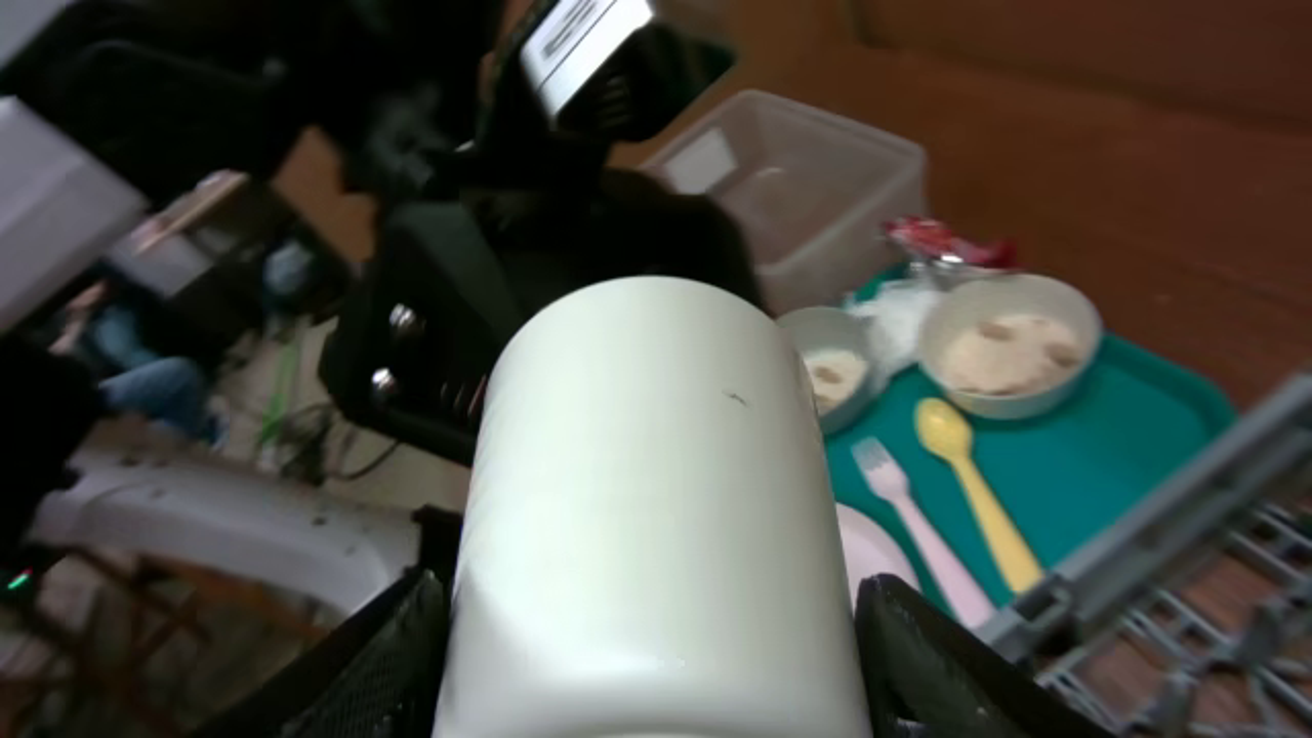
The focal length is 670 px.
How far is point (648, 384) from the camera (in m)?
0.099
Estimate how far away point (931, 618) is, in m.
0.076
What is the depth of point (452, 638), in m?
0.088
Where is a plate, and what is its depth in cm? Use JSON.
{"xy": [872, 552], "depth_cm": 46.3}
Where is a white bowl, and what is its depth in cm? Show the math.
Position in the image: (980, 300)
Endpoints: (952, 401), (1068, 285)
Apparent size = sqrt((1068 - 952)**2 + (401 - 285)**2) = 164 px
Physical size ~ 12.0 cm
Distance from the camera = focal length * physical size / apparent size = 670 * 12.0 / 164 = 49.0 cm
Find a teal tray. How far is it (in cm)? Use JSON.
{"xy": [1077, 462], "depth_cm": 44.7}
